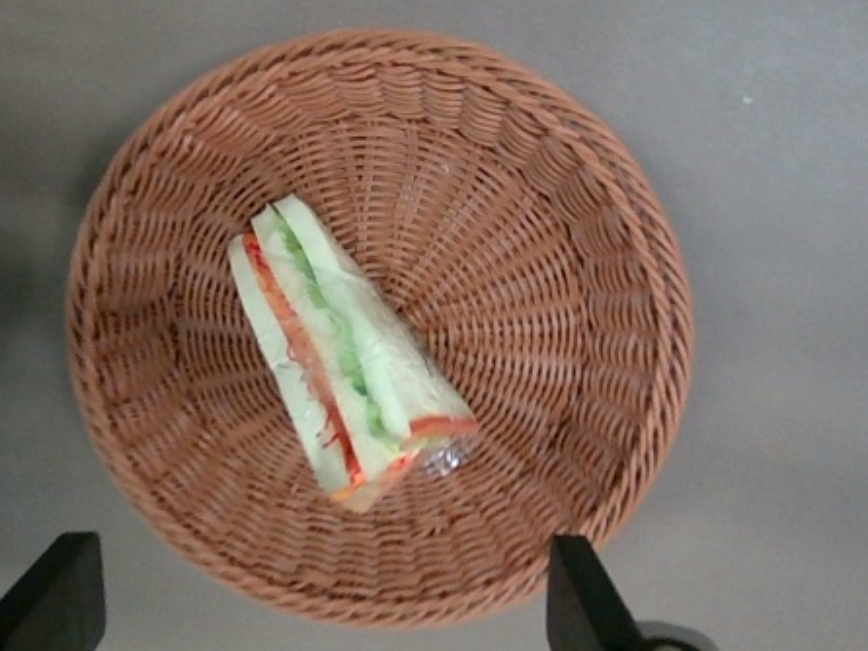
**Question:** Held up at the same distance, which would hide a larger area of the wall behind it, the basket @ (496,213) or the sandwich?
A. the basket
B. the sandwich
**Answer:** A

**Question:** If you could just squeeze the basket @ (496,213) through an opening, would the sandwich make it through that same opening?
A. no
B. yes
**Answer:** B

